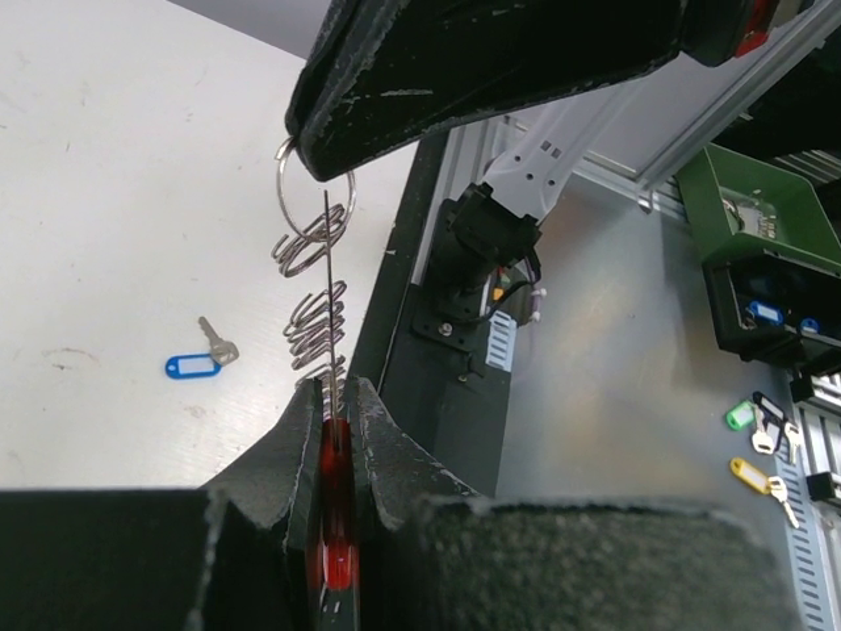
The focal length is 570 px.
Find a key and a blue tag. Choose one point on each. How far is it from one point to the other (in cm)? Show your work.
Key: at (224, 349), depth ~ 51.7 cm
Blue tag: at (188, 367), depth ~ 50.1 cm
Difference across the image ~ 3.2 cm
Depth difference = 51.7 - 50.1 = 1.6 cm
Total distance = sqrt(difference across the image**2 + depth difference**2) = sqrt(3.2**2 + 1.6**2) = 3.6 cm
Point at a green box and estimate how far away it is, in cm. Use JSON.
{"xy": [719, 170], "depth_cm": 84.1}
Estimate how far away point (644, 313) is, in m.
0.691
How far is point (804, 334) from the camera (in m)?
0.651
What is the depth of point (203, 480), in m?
0.463
